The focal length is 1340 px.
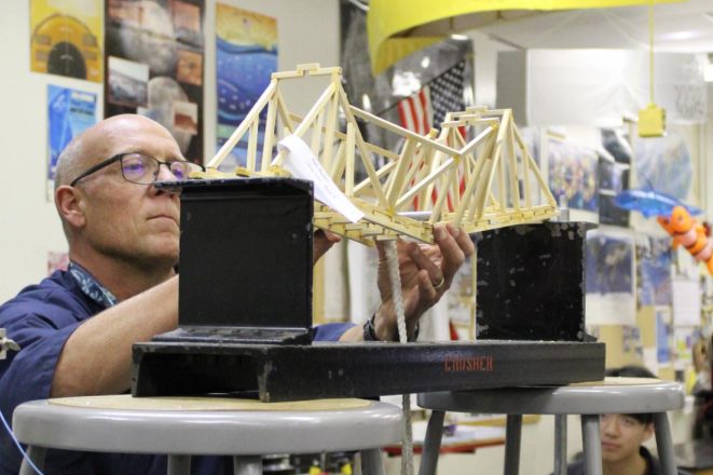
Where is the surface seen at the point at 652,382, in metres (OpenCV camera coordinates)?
(0.39, 0.19, 1.73)

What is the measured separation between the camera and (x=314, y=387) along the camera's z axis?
4.13 feet

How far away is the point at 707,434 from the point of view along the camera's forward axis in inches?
404

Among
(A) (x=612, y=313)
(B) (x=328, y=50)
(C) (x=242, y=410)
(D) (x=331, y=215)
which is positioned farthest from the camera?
(A) (x=612, y=313)

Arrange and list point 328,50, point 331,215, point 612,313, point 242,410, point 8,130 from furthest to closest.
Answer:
1. point 612,313
2. point 328,50
3. point 8,130
4. point 331,215
5. point 242,410

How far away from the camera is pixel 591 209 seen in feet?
30.4

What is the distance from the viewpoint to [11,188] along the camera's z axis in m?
5.37

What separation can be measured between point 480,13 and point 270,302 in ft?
13.2

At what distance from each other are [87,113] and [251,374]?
15.0ft

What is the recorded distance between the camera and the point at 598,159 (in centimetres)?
950

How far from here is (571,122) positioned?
6323mm

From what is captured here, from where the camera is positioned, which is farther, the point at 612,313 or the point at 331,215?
the point at 612,313

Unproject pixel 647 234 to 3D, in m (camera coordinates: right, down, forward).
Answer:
(2.28, -0.02, 10.39)

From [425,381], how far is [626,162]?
8606 mm

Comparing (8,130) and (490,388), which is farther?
(8,130)

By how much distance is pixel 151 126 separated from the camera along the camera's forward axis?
1.99m

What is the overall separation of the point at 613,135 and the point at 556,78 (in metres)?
3.42

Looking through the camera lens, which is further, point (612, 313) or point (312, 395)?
point (612, 313)

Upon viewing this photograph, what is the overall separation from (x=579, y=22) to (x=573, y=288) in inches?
259

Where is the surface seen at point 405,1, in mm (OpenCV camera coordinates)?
(180, -869, 4966)

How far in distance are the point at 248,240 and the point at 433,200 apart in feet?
2.37

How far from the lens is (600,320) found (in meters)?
9.34

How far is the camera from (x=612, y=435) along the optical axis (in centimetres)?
418
